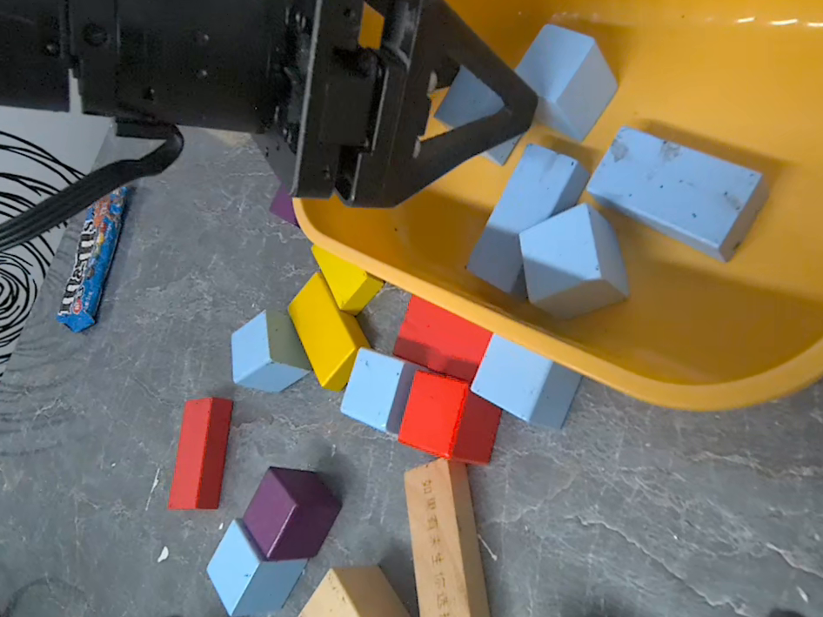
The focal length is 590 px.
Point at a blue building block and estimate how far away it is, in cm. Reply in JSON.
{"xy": [690, 194], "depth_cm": 21.3}
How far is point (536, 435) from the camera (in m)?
0.24
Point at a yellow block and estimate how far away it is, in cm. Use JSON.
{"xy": [331, 336], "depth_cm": 30.8}
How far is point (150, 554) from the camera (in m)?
0.37
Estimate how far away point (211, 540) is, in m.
0.34
